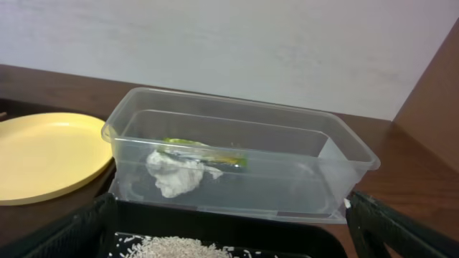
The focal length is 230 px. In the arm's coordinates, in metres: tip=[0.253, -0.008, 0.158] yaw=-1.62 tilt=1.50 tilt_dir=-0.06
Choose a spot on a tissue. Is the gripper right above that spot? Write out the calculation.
Tissue: at (172, 175)
Going straight down, the gripper lands: below the picture
Error right in the picture ≈ -0.048 m
Error up in the picture ≈ 0.136 m
Picture right, in the arm's axes = (cos(yaw), sin(yaw)) = (cos(-1.62), sin(-1.62)) = (-0.049, -0.999)
Picture up, in the arm's axes = (-sin(yaw), cos(yaw)) = (0.999, -0.049)
Move = error right * picture right + error up * picture up = -0.048 * (-0.049, -0.999) + 0.136 * (0.999, -0.049) = (0.138, 0.041) m
New position = tip + move = (0.253, -0.008) + (0.138, 0.041) = (0.391, 0.033) m
Distance to move = sqrt(0.138^2 + 0.041^2) = 0.144 m
Lined up (within 0.02 m)? 0.144 >= 0.02, so no
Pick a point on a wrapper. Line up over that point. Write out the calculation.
Wrapper: at (208, 155)
Going straight down, the gripper lands: below the picture
Error right in the picture ≈ -0.011 m
Error up in the picture ≈ 0.135 m
Picture right, in the arm's axes = (cos(yaw), sin(yaw)) = (cos(-1.62), sin(-1.62)) = (-0.049, -0.999)
Picture up, in the arm's axes = (-sin(yaw), cos(yaw)) = (0.999, -0.049)
Move = error right * picture right + error up * picture up = -0.011 * (-0.049, -0.999) + 0.135 * (0.999, -0.049) = (0.135, 0.004) m
New position = tip + move = (0.253, -0.008) + (0.135, 0.004) = (0.388, -0.004) m
Distance to move = sqrt(0.135^2 + 0.004^2) = 0.135 m
Lined up before the move (within 0.02 m)? 0.135 >= 0.02, so no
